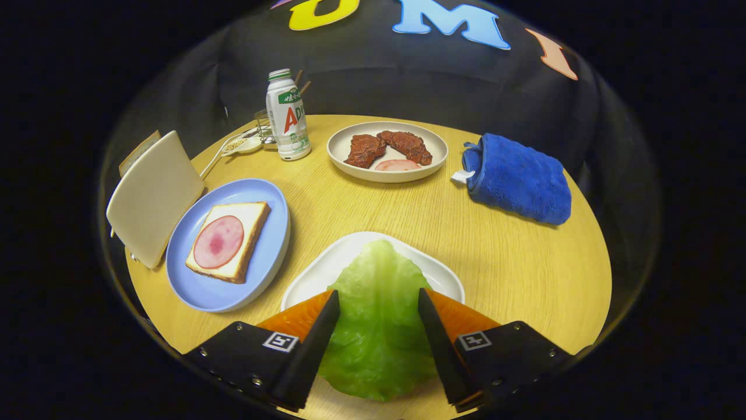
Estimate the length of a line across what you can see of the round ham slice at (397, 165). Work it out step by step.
True size ≈ 6.0 cm
Endpoints: (377, 165), (417, 165)
Apparent size = 417 - 377 = 40 px
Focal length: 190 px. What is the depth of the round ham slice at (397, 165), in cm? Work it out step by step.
Depth = focal length * true size / apparent size = 190 * 6.0 / 40 = 28.5 cm
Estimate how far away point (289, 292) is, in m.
0.138
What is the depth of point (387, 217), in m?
0.222
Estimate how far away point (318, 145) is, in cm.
36.0
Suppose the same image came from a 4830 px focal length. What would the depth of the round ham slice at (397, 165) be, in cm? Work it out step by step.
Depth = focal length * true size / apparent size = 4830 * 6.0 / 40 = 724.5 cm
